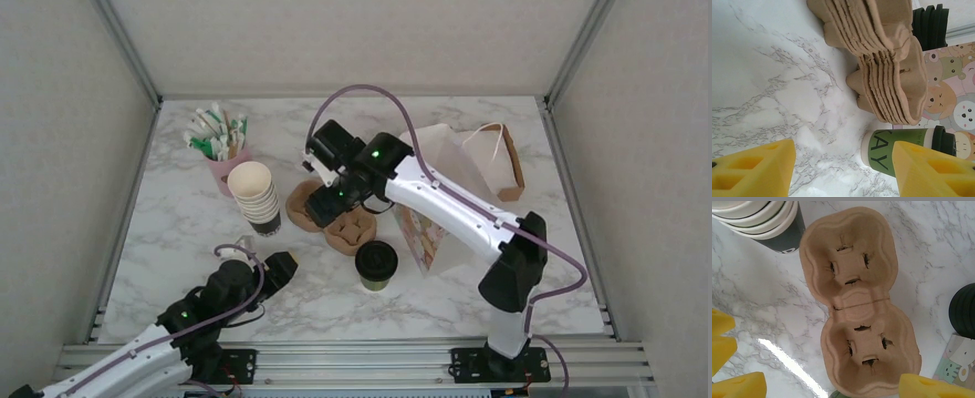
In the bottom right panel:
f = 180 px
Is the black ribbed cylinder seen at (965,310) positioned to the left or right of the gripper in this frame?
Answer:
right
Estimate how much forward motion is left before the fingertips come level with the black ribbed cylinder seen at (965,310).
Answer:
around 15.1 centimetres
